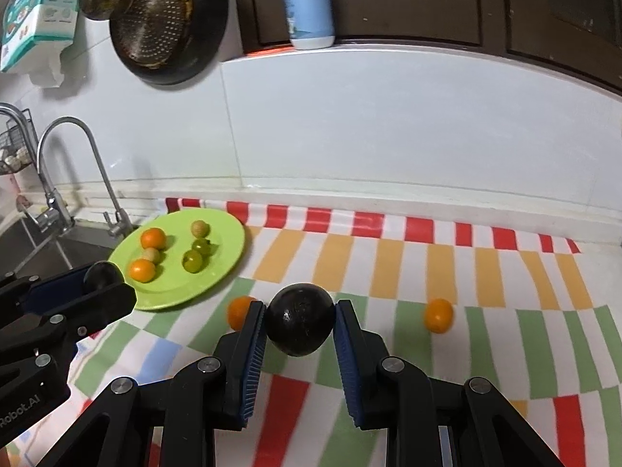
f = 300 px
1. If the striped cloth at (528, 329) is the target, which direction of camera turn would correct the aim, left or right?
right
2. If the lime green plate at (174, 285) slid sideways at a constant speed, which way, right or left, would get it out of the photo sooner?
left
